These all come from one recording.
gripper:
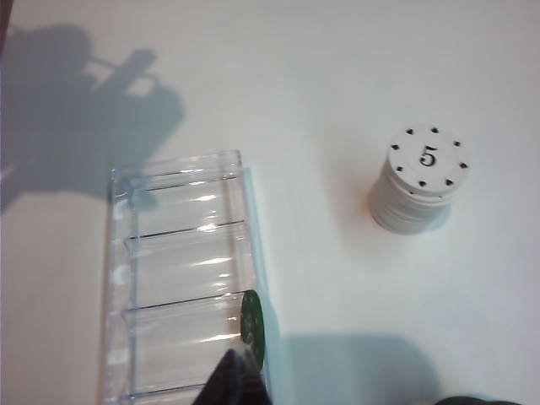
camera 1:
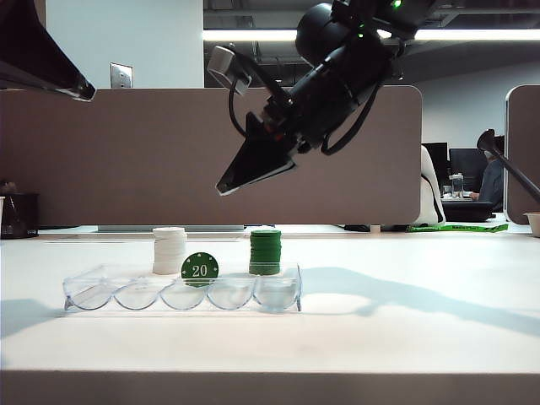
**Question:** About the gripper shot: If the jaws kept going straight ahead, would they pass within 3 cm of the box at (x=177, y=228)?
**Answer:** No.

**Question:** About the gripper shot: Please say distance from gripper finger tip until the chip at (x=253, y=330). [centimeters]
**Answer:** 8.3

